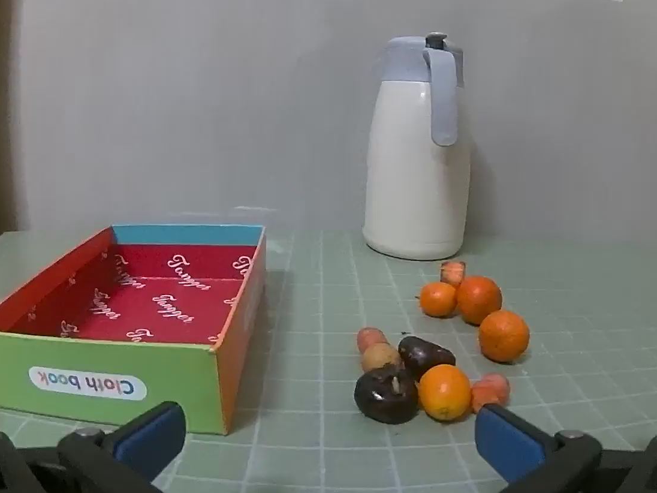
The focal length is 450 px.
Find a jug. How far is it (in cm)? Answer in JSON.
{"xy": [418, 152], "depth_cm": 47.0}
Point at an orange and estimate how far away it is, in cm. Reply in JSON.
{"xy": [445, 385], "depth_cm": 25.0}
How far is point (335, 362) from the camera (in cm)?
31.8
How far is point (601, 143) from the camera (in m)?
0.61
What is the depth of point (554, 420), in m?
0.25
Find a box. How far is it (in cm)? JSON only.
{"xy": [141, 317], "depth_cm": 35.8}
